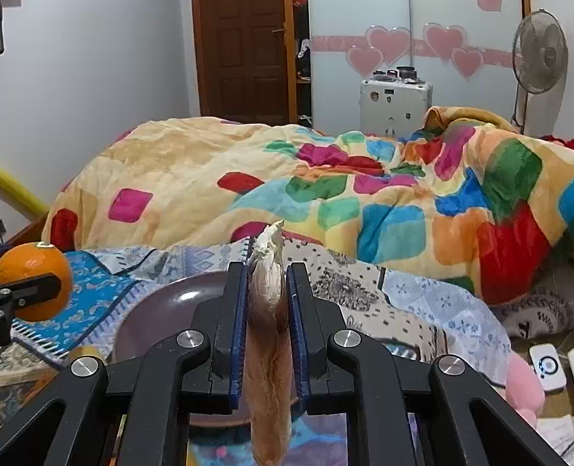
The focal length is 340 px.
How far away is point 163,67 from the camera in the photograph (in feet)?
7.36

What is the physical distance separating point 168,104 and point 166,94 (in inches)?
3.49

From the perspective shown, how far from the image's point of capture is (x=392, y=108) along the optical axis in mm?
1564

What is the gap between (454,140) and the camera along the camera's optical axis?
0.77 meters

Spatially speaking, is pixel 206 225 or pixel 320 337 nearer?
pixel 320 337

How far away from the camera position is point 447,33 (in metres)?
1.59

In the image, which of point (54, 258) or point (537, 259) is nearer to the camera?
point (54, 258)

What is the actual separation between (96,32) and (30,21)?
0.51m

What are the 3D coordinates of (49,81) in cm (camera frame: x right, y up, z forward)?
(-113.3, 69.4, 121.5)

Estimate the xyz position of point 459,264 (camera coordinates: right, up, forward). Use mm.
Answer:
(270, -56, 486)

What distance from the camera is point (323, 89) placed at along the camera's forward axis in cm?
194.3

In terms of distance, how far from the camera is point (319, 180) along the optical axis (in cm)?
74.5

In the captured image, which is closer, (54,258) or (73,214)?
(54,258)

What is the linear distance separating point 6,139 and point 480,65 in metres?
2.52

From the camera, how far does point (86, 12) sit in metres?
1.33

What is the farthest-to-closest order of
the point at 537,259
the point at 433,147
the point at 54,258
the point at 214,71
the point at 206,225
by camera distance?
the point at 214,71 → the point at 433,147 → the point at 206,225 → the point at 537,259 → the point at 54,258

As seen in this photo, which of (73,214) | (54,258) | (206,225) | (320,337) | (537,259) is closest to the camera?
(320,337)

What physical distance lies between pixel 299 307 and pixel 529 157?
0.61 metres

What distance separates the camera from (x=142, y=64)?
6.481 ft

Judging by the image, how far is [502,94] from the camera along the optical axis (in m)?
1.68

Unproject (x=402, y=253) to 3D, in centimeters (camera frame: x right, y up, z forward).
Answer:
(18.5, -3.6, 52.3)

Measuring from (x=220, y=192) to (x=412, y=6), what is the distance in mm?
1759

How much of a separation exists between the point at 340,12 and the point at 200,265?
6.042ft
